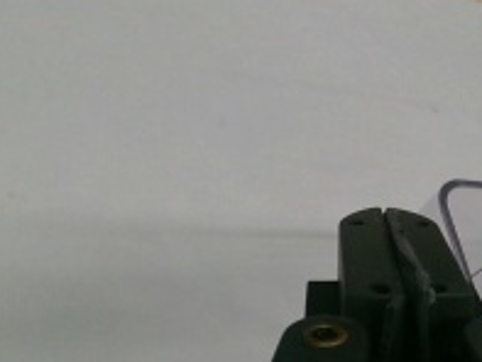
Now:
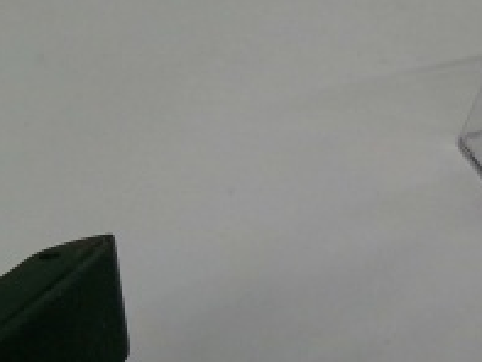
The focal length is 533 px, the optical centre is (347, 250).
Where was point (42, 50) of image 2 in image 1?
[228, 112]
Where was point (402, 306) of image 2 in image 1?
out of view
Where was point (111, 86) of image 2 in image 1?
[282, 172]
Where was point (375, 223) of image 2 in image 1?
out of view
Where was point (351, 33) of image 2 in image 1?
out of view
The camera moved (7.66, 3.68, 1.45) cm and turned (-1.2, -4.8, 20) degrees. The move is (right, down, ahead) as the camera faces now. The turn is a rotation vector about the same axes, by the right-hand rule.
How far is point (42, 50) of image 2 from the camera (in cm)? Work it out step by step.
Same point in image 1: (228, 112)
Lens distortion: small
With the camera's turn undone = (228, 112) rotated by (1.2, 4.8, -20) degrees = (232, 144)
Shift in x = 232 - 42 = 190 px
Pixels from centre = 232 - 347 = -115 px
Depth = (focal length * move right - pixels from centre * move ahead) / shift = (533 * 7.66 - (-115) * 1.45) / 190 = (4082.78 - (-166.75)) / 190 = 4249.53 / 190 = 22.4 cm
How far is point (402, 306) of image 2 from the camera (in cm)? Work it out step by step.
Same point in image 1: out of view, so can't triangulate
Depth ~ 18.0 cm
